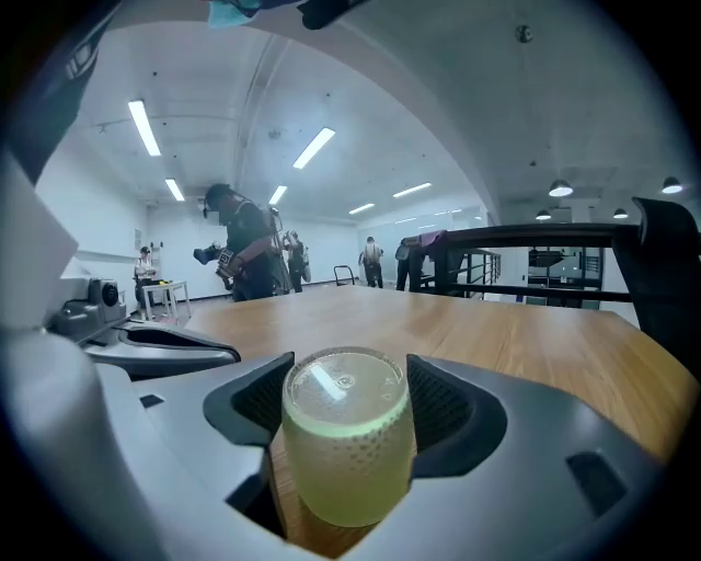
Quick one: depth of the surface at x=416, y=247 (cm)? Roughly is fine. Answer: Approx. 79 cm
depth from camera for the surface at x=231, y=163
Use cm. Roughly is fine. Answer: Approx. 293 cm
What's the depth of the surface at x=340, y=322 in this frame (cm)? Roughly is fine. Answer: Approx. 41 cm
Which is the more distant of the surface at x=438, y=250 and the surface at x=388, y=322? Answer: The surface at x=438, y=250
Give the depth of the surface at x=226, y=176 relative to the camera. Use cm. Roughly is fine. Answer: Approx. 333 cm
